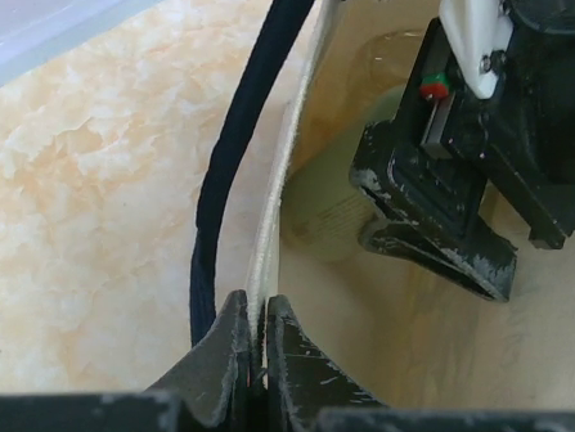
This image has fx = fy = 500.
(1) Give me the depth of the surface at [185, 372]. Roughly is fine. Tell me briefly.
Solution: Approximately 86 mm.
(2) What distance separates the surface at [480, 148] from the camera? Roughly is fine. Tell me briefly.
Solution: 150 mm from the camera.
(3) Can you tell how far the surface at [387, 347] is from the camera? Roughly is fine. Tell me briefly.
Solution: Its depth is about 326 mm.
(4) Now determine: the surface at [197, 26] or the surface at [510, 145], which is farther from the camera? Tell me briefly.
Solution: The surface at [197, 26] sits farther back.
(5) Can you tell how far the surface at [146, 148] is from the camera? Roughly is fine. Tell me briefly.
Solution: Approximately 403 mm.
(6) How far from the camera would you say the surface at [351, 320] is? Roughly is fine. Tell me briefly.
Solution: 324 mm or so.
(7) What's the spatial distance between the surface at [351, 320] and the surface at [510, 145]? Roughly is fine. Tell me briefly.
Solution: It comes to 193 mm.
